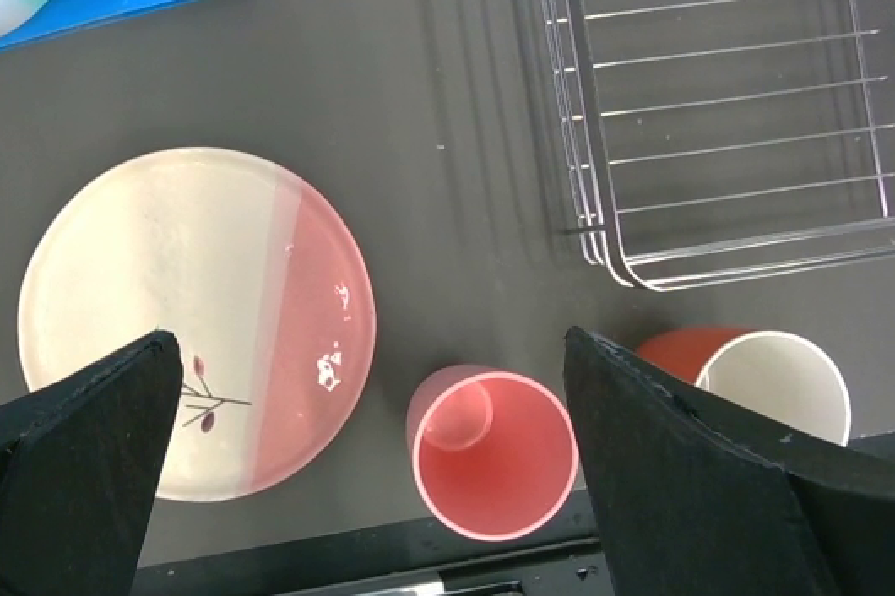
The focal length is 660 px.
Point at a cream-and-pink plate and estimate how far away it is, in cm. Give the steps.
Position in the image: (208, 243)
Opposite edges: (71, 202), (339, 428)
Size in pixels = sqrt((339 - 71)^2 + (428 - 202)^2) = 351 px
Physical size ≈ 20.8 cm
Depth = focal length * physical size / size in pixels = 660 * 20.8 / 351 = 39.1 cm
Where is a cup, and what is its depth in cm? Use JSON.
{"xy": [774, 373], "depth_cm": 34.9}
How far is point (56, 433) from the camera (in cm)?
9.2
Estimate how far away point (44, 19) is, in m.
0.39
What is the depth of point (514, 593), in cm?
40.6
